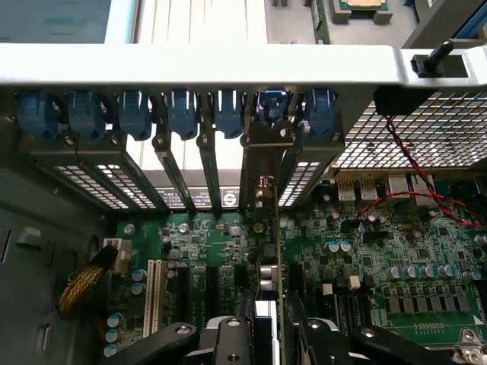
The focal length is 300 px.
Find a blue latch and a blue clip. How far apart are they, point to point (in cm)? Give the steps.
Blue latch: pixel (227, 108), depth ≈ 12.7 cm
Blue clip: pixel (38, 115), depth ≈ 12.3 cm
Gap across the image ≈ 7.8 cm
Depth gap = 12.7 - 12.3 = 0.4 cm
Straight-line distance = √(gap across the image² + depth gap²) = √(7.8² + 0.4²) = 7.8 cm
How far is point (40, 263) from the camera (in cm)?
15.2
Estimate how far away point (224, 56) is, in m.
0.103
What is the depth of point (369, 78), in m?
0.102
